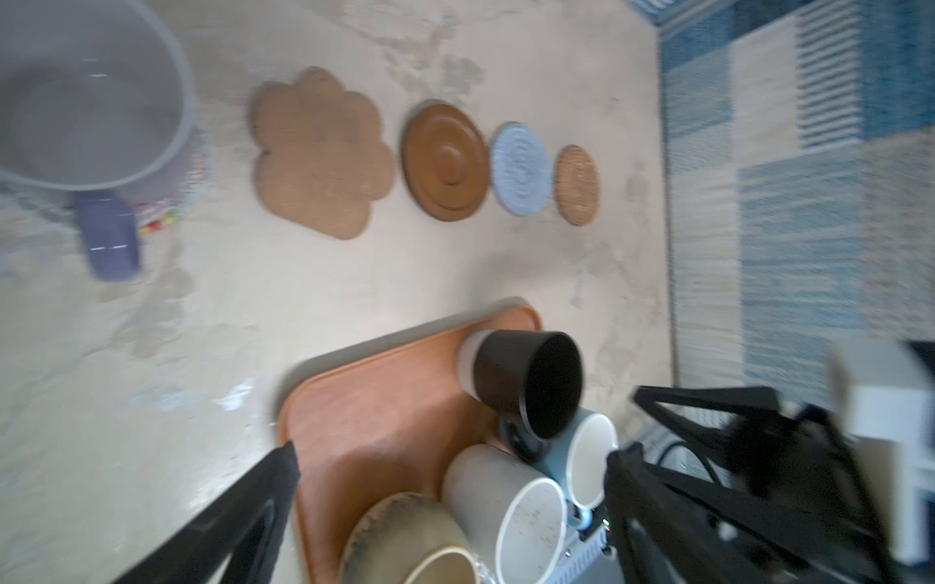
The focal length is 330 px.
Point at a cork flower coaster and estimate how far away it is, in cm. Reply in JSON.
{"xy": [326, 167], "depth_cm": 27.1}
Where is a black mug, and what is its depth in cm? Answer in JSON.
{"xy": [521, 370], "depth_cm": 26.8}
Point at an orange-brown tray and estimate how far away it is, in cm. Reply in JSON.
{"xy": [378, 422], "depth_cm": 30.0}
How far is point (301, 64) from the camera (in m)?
0.27
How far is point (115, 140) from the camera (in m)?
0.20
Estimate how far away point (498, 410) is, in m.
0.30
